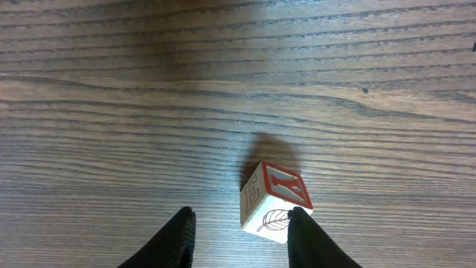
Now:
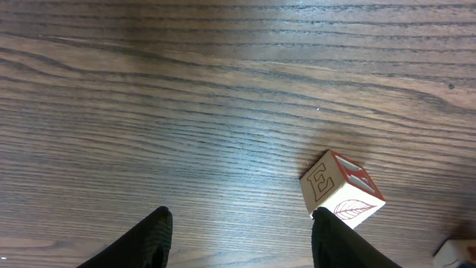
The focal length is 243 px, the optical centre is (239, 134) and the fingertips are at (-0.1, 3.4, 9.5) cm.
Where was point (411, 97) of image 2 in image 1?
[329, 103]
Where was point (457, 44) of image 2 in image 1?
[357, 50]
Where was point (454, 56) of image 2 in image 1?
[358, 61]
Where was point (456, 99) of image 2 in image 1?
[374, 102]
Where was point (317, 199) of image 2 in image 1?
[247, 211]
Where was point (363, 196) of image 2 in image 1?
[288, 206]
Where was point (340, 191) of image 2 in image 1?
[263, 202]
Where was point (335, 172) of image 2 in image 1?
[261, 183]
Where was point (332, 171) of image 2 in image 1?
[259, 182]
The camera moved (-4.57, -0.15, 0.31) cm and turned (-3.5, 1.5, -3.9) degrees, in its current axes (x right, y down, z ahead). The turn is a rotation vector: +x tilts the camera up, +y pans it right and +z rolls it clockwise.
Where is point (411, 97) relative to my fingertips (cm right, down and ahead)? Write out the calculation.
Same point in image 1: (329, 103)
Lens distortion: small
With the camera's turn undone = (329, 103) rotated by (3.5, -1.5, 3.9) degrees = (325, 94)
Parallax in x = 325 - 411 = -86 px
Pixels from centre = 325 - 239 = 86 px
Depth = (focal length · move right - pixels from centre · move ahead) / parallax = (243 · (-4.57) - 86 · 0.31) / (-86) = (-1110.51 - 26.66) / (-86) = -1137.17 / (-86) = 13.2 cm
Right of the camera ≈ 9.5 cm
Down from the camera ≈ -2.1 cm
Offset = (right, down, depth) - fingertips = (9.5, -2.1, 13.2) - (-0.1, 3.4, 9.5) = (9.6, -5.5, 3.7) cm
If I closed now, would that point be between the fingertips? no
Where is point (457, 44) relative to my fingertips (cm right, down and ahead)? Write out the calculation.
Same point in image 1: (357, 50)
Lens distortion: small
With the camera's turn undone = (357, 50) rotated by (3.5, -1.5, 3.9) degrees = (358, 42)
Parallax in x = 358 - 457 = -99 px
Pixels from centre = 358 - 239 = 119 px
Depth = (focal length · move right - pixels from centre · move ahead) / parallax = (243 · (-4.57) - 119 · 0.31) / (-99) = (-1110.51 - 36.89) / (-99) = -1147.4 / (-99) = 11.6 cm
Right of the camera ≈ 10.6 cm
Down from the camera ≈ -4.4 cm
Offset = (right, down, depth) - fingertips = (10.6, -4.4, 11.6) - (-0.1, 3.4, 9.5) = (10.7, -7.8, 2.1) cm
If I closed now, would that point be between the fingertips? no
